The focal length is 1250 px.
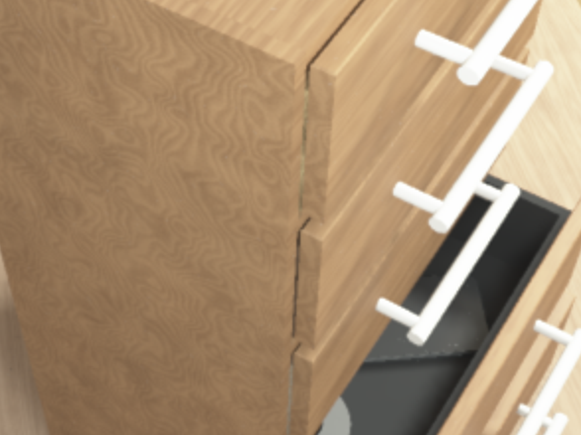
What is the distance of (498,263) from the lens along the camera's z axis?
3.271ft

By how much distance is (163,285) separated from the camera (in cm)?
69.4

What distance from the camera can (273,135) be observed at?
21.20 inches

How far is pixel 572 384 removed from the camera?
1.079 metres

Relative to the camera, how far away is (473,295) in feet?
3.178

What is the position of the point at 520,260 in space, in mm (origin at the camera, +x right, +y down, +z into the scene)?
(176, 33, 986)

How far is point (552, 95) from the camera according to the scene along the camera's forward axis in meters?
1.275

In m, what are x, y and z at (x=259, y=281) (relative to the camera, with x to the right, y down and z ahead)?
(-0.016, 0.032, 0.633)

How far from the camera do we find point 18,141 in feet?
2.186

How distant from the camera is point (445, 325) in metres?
0.952

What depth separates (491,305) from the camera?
3.194ft
